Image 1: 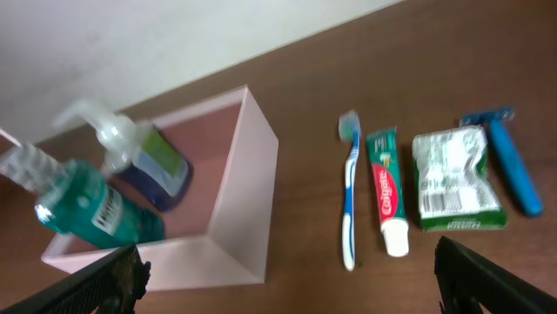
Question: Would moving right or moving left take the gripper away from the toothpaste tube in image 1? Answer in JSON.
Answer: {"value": "left"}

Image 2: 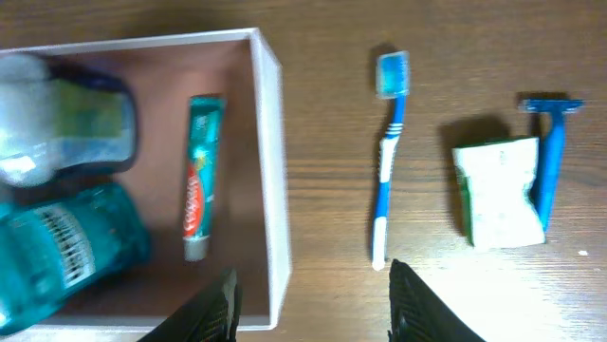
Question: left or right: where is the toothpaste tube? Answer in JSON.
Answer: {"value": "left"}

